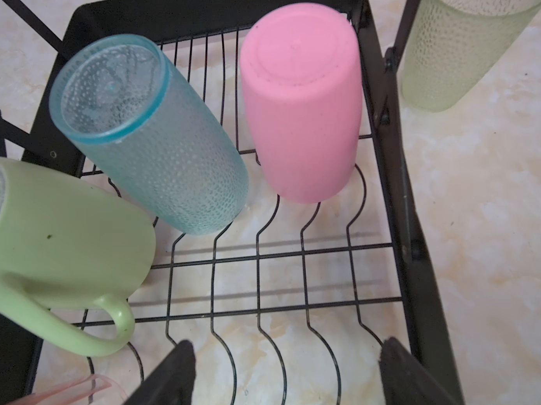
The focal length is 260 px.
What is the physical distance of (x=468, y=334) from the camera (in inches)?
7.10

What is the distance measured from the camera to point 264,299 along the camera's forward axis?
21.1 cm

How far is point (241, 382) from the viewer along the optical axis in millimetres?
196

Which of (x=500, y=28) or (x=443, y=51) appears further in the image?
(x=443, y=51)

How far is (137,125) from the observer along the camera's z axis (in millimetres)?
118

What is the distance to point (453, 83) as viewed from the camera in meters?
0.20

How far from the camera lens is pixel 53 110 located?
0.13 meters

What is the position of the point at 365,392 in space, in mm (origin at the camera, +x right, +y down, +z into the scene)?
(68, 127, 179)

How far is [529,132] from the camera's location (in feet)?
0.73

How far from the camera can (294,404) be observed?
0.18 m

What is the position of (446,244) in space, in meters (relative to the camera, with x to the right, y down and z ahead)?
(0.143, 0.032, 0.203)

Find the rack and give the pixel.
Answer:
[394, 174]

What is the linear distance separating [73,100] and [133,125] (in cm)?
3.6

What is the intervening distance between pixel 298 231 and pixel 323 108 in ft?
0.38

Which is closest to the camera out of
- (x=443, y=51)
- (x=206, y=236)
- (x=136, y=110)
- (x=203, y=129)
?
(x=136, y=110)

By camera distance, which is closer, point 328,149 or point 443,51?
point 328,149

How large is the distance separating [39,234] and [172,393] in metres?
0.11

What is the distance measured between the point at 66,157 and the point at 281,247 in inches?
8.29
